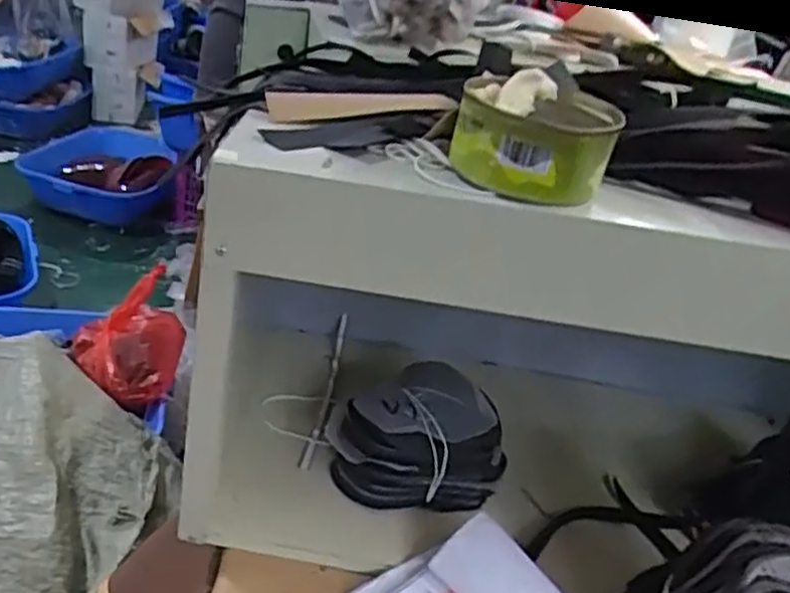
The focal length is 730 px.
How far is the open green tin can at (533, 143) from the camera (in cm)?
38.3
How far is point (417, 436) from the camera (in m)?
0.524
